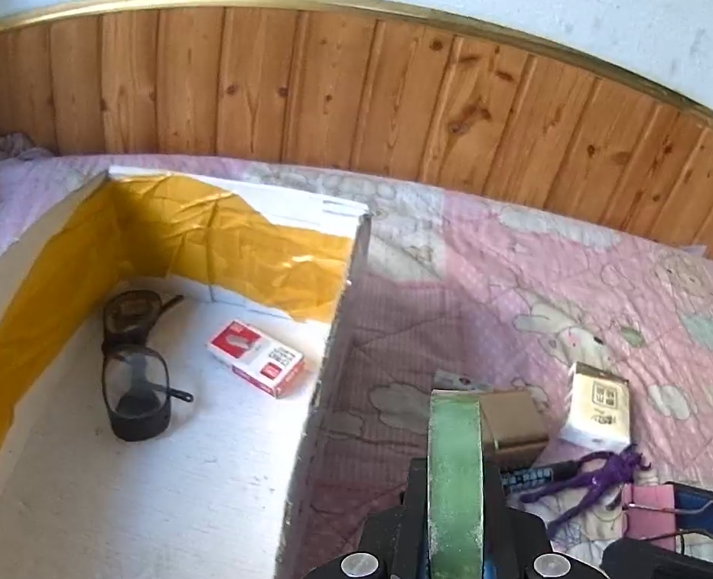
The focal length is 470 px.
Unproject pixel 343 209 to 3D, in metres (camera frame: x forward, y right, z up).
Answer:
(0.322, -0.010, 0.055)

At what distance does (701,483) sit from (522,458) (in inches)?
7.46

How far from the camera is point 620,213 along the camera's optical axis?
61.3cm

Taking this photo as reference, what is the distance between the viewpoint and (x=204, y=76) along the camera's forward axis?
54.0cm

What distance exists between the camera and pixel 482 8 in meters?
0.472

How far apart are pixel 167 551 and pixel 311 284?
0.220m

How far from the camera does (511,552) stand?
74 millimetres

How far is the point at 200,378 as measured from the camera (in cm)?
34.2

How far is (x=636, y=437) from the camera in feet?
1.098

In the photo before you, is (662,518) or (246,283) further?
(246,283)

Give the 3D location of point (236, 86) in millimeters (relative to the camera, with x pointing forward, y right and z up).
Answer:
(549, -160, 257)

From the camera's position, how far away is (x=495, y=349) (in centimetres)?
39.6

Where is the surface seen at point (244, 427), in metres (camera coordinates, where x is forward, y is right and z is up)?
(0.314, -0.081, -0.093)

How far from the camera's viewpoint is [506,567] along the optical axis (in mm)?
70

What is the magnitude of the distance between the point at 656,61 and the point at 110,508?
0.725 metres

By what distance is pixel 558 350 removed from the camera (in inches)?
16.01

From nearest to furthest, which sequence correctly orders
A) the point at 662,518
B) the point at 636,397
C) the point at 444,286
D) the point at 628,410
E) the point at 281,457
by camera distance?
1. the point at 662,518
2. the point at 281,457
3. the point at 628,410
4. the point at 636,397
5. the point at 444,286

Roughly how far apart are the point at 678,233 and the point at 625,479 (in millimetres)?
507

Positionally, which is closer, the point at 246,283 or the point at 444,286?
the point at 246,283

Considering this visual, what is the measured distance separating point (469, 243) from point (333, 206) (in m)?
0.250

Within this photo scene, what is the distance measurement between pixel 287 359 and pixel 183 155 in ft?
1.248

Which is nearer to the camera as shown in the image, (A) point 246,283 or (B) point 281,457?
(B) point 281,457

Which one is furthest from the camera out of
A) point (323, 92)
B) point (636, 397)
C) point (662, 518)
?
point (323, 92)
